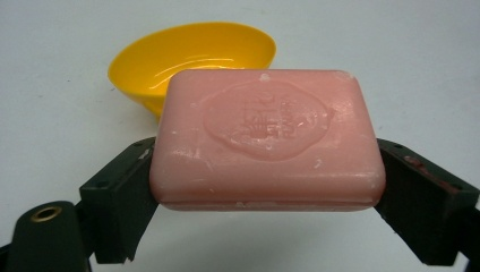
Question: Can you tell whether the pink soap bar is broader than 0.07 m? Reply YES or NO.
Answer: NO

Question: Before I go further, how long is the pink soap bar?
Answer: Looks like 0.070 m.

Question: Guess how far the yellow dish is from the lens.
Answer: I'd estimate 0.214 m.

